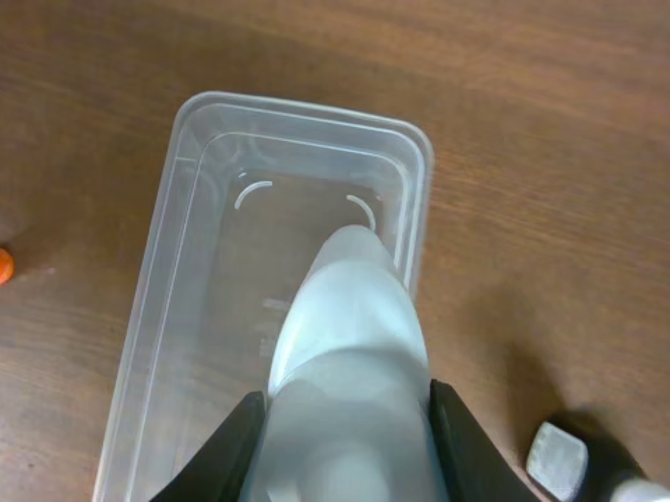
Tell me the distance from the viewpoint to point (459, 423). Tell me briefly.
Along the camera's viewing axis, point (459, 423) is 0.076 m out.
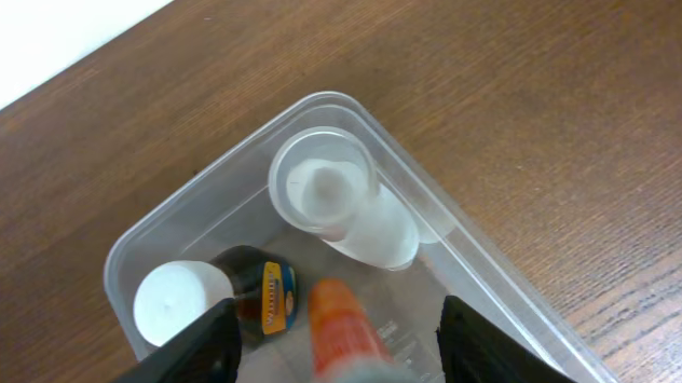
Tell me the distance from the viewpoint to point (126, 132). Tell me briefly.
Along the camera's viewing axis, point (126, 132) is 0.289 m out.
